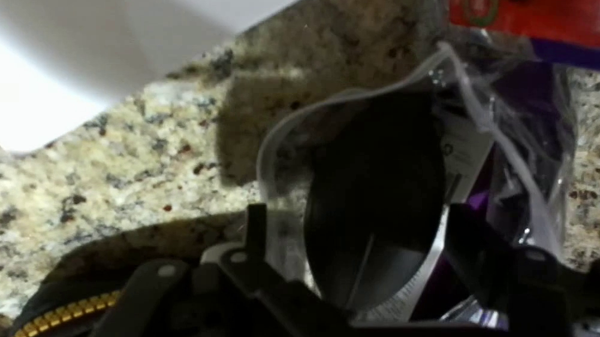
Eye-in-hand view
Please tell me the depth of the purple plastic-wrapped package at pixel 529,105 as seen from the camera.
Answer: 173 millimetres
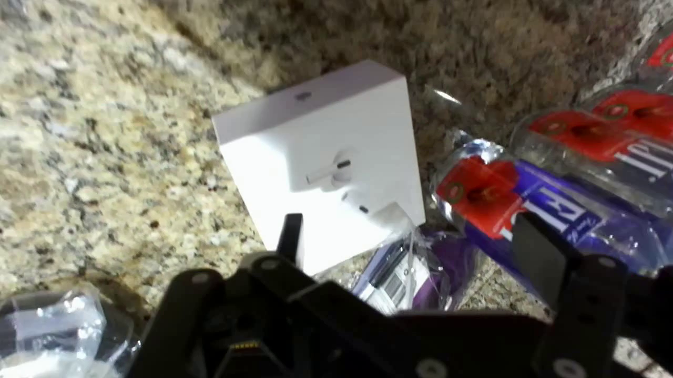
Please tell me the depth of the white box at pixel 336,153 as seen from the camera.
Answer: 205 millimetres
